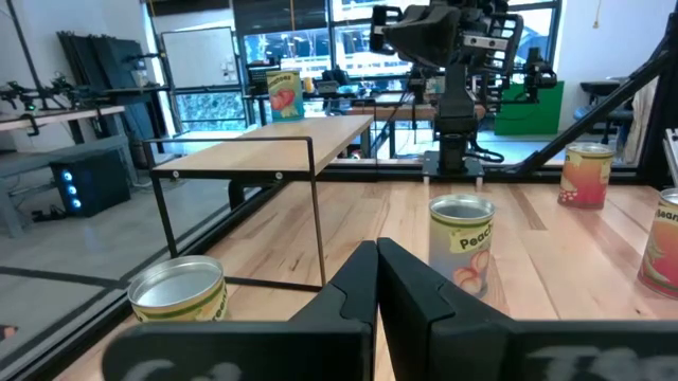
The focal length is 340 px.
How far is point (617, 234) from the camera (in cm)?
48.9
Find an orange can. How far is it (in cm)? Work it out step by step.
Position in the image: (589, 157)
Opposite edges: (580, 207), (591, 143)
Span in pixels = sqrt((591 - 580)**2 + (207 - 143)**2) = 65 px
True span ~ 10.5 cm
Depth = focal length * true span / span in pixels = 340 * 10.5 / 65 = 54.9 cm
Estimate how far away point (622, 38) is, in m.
3.938
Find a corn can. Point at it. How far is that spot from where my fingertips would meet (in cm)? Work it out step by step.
Where the fingertips would meet: pixel (374, 254), depth ~ 11.0 cm
Corn can: pixel (283, 80), depth ~ 64.0 cm
Ahead = object depth - fingertip depth = 64.0 - 11.0 = 53.0 cm
Right of the fingertips ~ -12.0 cm
Down from the fingertips ~ -23.1 cm
Distance = sqrt(ahead**2 + right**2 + down**2) = sqrt(53.0**2 + (-12.0)**2 + (-23.1)**2) = 59.0 cm
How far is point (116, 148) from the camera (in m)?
3.041
